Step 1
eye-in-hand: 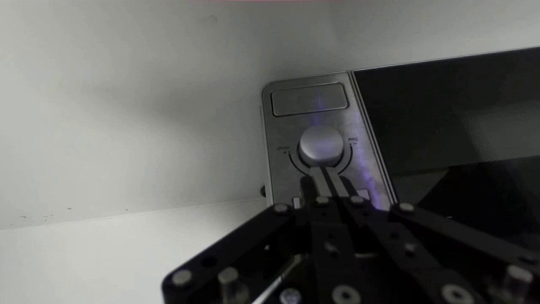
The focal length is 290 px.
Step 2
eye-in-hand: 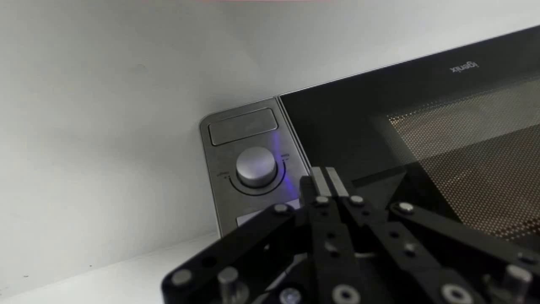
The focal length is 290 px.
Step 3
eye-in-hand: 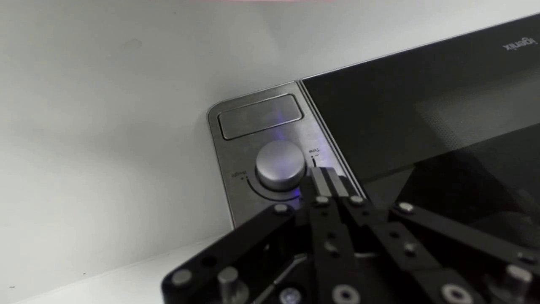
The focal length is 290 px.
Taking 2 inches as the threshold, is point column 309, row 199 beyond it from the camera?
yep
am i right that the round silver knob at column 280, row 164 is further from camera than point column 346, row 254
yep
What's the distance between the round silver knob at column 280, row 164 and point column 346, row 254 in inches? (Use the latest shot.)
3.6 inches
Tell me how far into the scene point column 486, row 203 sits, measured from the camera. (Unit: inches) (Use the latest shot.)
6.4 inches
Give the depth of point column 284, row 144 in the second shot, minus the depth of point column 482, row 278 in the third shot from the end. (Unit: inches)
5.7 inches
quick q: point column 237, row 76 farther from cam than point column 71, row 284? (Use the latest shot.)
nope
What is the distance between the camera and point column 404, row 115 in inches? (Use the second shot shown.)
9.8 inches
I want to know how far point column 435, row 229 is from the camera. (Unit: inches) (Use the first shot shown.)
4.1 inches
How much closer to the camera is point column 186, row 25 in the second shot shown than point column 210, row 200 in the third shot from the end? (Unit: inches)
11.0 inches
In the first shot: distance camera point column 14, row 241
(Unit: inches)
20.3 inches
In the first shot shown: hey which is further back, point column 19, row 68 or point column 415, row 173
point column 19, row 68
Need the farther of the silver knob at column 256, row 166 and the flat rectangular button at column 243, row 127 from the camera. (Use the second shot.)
the flat rectangular button
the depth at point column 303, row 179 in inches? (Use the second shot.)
6.2 inches
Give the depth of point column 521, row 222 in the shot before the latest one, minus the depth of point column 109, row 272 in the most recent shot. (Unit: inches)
-10.2 inches
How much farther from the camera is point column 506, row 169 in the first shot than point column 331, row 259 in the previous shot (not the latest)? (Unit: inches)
4.3 inches
